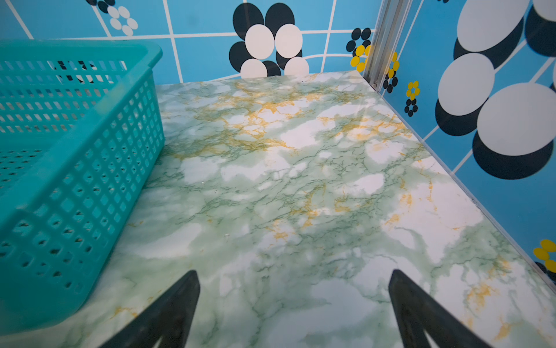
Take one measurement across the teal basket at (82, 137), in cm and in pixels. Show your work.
True size ≈ 25.3 cm
Opposite edges: (82, 40), (82, 304)
Apparent size = 304 - 40 = 264 px
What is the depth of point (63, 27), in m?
0.31
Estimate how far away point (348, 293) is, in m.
0.16
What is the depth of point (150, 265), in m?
0.17
